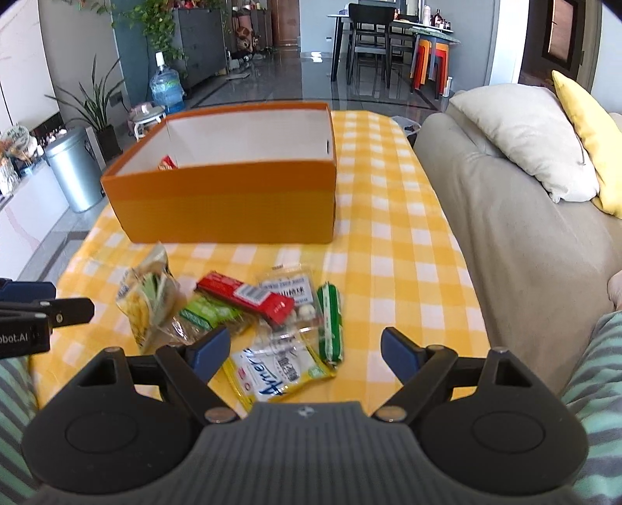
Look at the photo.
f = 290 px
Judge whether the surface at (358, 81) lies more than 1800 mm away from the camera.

yes

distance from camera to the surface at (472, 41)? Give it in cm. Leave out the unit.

162.9

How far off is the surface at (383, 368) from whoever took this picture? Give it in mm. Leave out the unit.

254

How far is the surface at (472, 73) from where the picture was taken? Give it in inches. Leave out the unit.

70.0

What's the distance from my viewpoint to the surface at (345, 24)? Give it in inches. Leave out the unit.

99.9

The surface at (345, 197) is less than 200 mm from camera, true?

no

